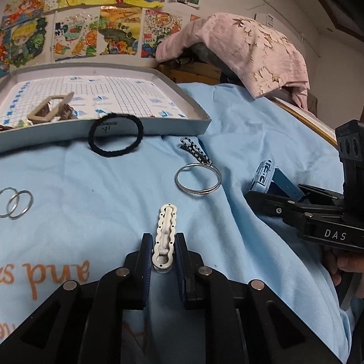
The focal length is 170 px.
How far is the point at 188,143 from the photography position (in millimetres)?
212

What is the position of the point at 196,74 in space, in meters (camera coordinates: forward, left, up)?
(0.741, -0.087, 0.539)

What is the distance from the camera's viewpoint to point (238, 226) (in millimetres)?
134

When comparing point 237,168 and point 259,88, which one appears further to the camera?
point 259,88

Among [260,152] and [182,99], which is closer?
[260,152]

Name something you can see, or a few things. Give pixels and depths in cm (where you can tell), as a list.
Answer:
- grey tray (81, 132): 15.7 cm
- light-blue bedspread (109, 196): 12.7 cm
- black-and-white braided cord (195, 150)

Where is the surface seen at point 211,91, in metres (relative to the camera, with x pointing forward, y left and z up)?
(0.397, -0.082, 0.233)

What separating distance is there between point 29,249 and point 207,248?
122 mm

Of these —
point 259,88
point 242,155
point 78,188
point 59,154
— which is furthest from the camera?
point 259,88

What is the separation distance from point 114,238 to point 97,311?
0.062 metres

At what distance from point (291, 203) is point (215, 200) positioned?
6.8 cm

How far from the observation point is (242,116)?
0.301 meters

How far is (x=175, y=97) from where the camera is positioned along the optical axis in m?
0.326

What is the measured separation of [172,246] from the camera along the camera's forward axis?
105mm

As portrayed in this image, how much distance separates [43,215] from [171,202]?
0.102 meters

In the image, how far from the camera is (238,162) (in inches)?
7.80

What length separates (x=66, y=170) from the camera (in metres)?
0.137

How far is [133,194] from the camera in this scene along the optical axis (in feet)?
0.444
